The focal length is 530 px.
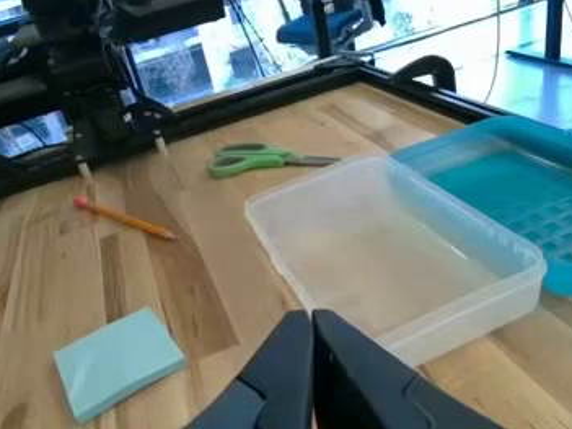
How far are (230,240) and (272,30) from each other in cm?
327.9

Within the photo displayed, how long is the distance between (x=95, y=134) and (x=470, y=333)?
0.572 meters

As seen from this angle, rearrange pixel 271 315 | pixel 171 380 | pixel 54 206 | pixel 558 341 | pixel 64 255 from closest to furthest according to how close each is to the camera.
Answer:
pixel 558 341, pixel 171 380, pixel 271 315, pixel 64 255, pixel 54 206

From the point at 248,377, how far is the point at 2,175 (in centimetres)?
71.8

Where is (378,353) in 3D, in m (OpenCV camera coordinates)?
(0.015, 0.022, 0.083)

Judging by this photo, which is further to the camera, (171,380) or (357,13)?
(357,13)

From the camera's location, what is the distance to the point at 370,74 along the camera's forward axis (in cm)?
77.5

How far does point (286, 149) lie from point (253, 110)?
0.531 ft

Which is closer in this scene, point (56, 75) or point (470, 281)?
point (470, 281)

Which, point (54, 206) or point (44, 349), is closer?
point (44, 349)

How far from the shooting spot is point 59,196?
2.150ft

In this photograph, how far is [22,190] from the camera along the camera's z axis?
0.699 meters

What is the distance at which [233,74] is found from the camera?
3.515 metres

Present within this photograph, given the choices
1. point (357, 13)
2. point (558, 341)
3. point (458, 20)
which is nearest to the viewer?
point (558, 341)

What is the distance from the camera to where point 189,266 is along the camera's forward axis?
45.0 centimetres

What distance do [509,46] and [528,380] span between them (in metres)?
3.581

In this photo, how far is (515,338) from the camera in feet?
1.027

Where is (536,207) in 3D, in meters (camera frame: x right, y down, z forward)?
(0.194, -0.005, 0.417)

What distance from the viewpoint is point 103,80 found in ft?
2.250

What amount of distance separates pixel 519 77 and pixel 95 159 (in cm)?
291.0

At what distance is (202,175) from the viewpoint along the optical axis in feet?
2.030

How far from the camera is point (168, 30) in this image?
107.6 cm

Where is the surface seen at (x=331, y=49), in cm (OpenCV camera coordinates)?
(23.1, -84.5, 278.8)
